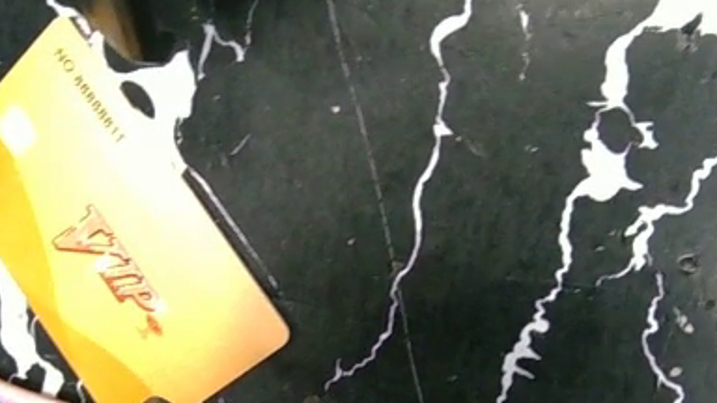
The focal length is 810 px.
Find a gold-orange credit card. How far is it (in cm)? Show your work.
Pixel: (161, 321)
Opposite edges: (2, 80), (216, 392)
Apparent span = √((216 - 2)² + (392 - 80)²) = 378 px
Physical span ≈ 8.6 cm
Distance from the camera = focal length × physical span / apparent span = 810 × 8.6 / 378 = 18.4 cm
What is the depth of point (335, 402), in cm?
17.3
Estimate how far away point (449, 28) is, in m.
0.141
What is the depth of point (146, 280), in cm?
18.3
